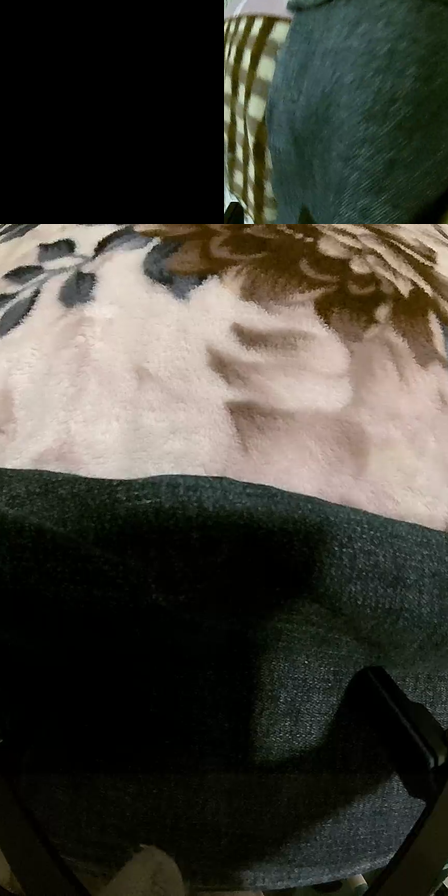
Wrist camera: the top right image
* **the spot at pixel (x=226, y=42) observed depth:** 10.3 inches
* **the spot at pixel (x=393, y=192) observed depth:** 2.8 inches
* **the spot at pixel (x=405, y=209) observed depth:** 2.7 inches
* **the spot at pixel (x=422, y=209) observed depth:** 2.7 inches
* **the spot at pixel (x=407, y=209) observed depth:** 2.7 inches
